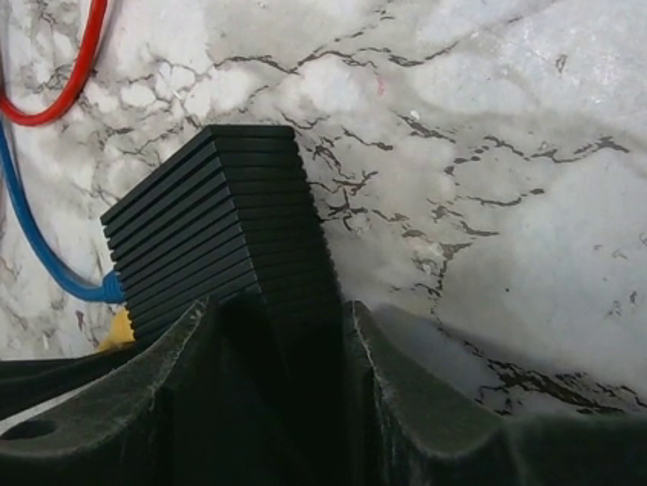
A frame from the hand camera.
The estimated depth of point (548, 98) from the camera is 117 mm.
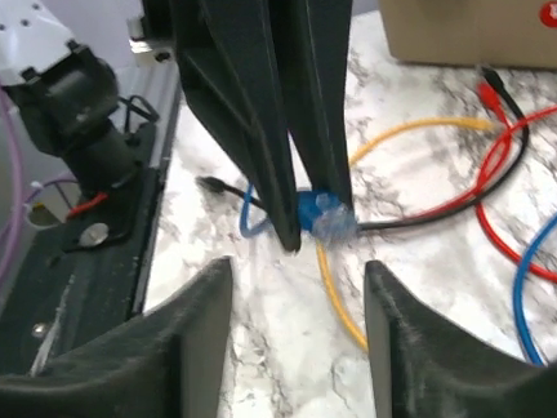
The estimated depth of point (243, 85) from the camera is 146 mm.
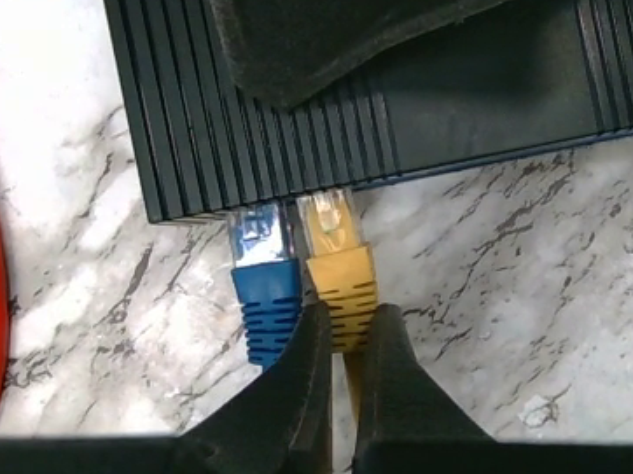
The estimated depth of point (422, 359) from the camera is 158 mm.
